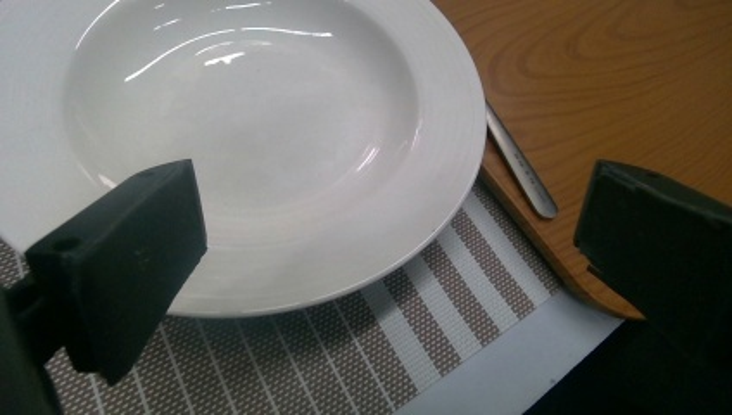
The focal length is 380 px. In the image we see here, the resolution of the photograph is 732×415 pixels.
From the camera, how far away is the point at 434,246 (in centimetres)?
17.8

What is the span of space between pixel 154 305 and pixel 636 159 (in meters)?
0.26

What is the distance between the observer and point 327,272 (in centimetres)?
13.2

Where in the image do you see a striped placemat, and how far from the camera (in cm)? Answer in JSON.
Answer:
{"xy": [389, 338], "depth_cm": 15.6}

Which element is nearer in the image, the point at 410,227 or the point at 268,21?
the point at 410,227

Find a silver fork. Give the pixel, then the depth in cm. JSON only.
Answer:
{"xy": [520, 159], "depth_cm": 20.2}

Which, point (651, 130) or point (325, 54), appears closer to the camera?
point (325, 54)

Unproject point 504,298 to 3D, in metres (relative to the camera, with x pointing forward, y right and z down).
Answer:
(0.173, 0.064, 0.042)

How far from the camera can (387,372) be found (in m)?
0.15

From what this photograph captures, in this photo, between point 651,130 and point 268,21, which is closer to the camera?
point 268,21

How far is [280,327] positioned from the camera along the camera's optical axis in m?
0.15

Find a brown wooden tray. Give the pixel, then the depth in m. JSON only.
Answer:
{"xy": [606, 78], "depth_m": 0.248}

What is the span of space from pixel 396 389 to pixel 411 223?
6.6 centimetres

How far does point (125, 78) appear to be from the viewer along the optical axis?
177mm

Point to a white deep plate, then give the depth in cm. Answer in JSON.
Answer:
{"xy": [261, 146], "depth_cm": 18.0}

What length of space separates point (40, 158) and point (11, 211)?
24mm

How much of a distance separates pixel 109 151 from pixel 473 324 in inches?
6.88

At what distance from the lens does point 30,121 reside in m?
0.14

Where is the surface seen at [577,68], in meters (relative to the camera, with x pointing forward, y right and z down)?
(0.247, 0.140, -0.093)

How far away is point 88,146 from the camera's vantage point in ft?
0.50

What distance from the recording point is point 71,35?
16.2 centimetres
